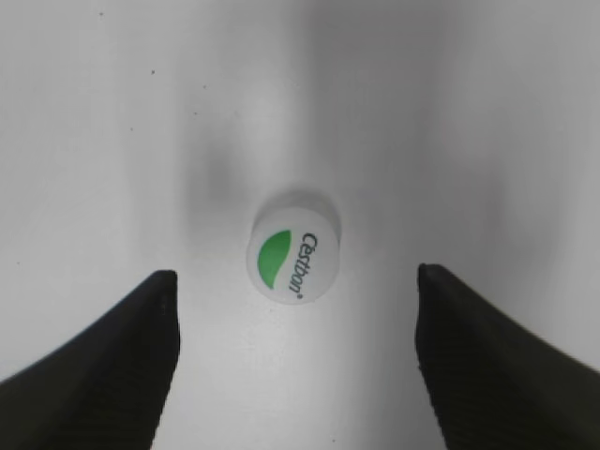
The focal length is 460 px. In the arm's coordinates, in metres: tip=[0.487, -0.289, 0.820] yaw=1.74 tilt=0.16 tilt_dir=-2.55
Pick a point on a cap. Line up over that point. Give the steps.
Cap: at (292, 255)
Spot straight below the gripper: (301, 260)
Error right in the image ≈ -0.004 m
Error up in the image ≈ 0.002 m
Image right, in the arm's axes = (cos(yaw), sin(yaw)) = (cos(1.74), sin(1.74)) = (-0.168, 0.986)
Image up, in the arm's axes = (-sin(yaw), cos(yaw)) = (-0.986, -0.168)
Move = error right * image right + error up * image up = -0.004 * (-0.168, 0.986) + 0.002 * (-0.986, -0.168) = (-0.001, -0.004) m
New position = tip + move = (0.487, -0.289) + (-0.001, -0.004) = (0.486, -0.293) m
Distance to move = sqrt((-0.001)^2 + (-0.004)^2) = 0.004 m
Already lined up (within 0.02 m)? 0.004 < 0.02, so yes
